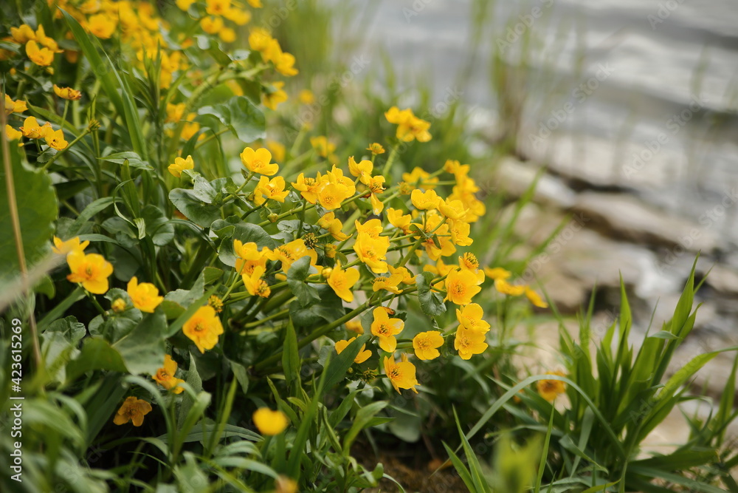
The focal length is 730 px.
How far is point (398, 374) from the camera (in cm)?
56.3
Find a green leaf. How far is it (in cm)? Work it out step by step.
Position in the image: (110, 83)
Endpoints: (63, 9), (145, 157)
Span in pixels = sqrt((145 - 63)^2 + (157 - 9)^2) = 169 px
Real span ≈ 14.7 cm
Distance = focal length * real span / span in pixels = 730 * 14.7 / 169 = 63.5 cm
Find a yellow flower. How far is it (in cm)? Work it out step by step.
Position in the image: (291, 253)
Endpoints: (266, 255), (315, 252)
Span in pixels = sqrt((315 - 266)^2 + (255 - 252)^2) = 49 px
Real span ≈ 3.7 cm
Distance = focal length * real span / span in pixels = 730 * 3.7 / 49 = 55.1 cm
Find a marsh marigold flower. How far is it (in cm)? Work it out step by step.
Position in the image: (204, 328)
Endpoints: (202, 352), (205, 306)
Span in pixels = sqrt((205 - 202)^2 + (352 - 306)^2) = 46 px
Real span ≈ 3.2 cm
Distance = focal length * real span / span in pixels = 730 * 3.2 / 46 = 50.8 cm
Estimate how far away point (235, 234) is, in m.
0.56
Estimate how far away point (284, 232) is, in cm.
57.1
